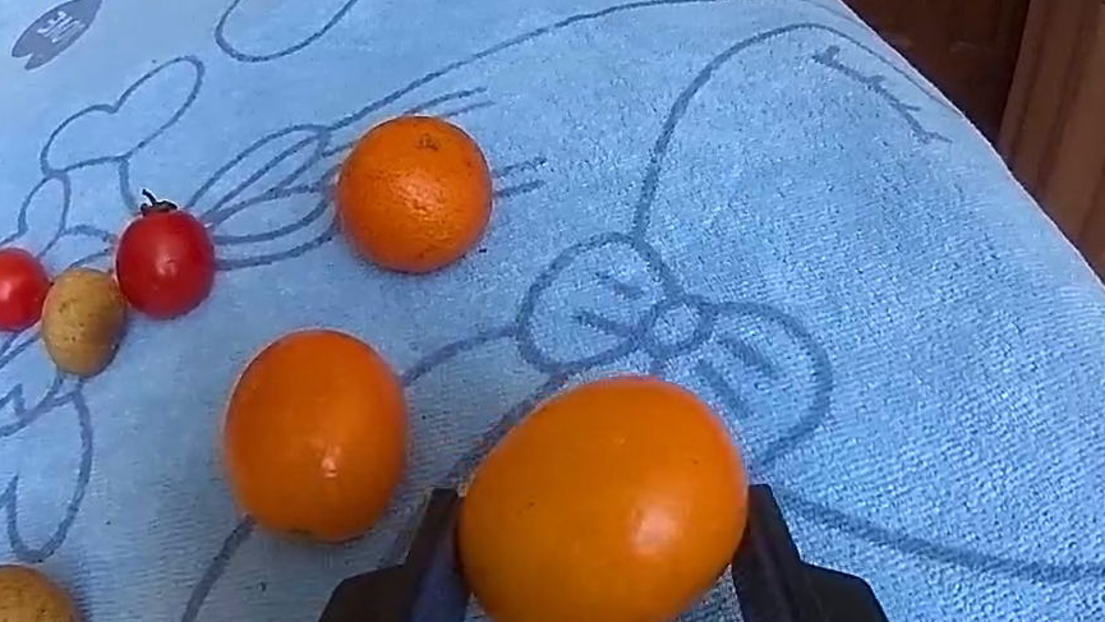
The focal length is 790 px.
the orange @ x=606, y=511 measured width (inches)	1.6
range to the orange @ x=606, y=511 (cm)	9.8
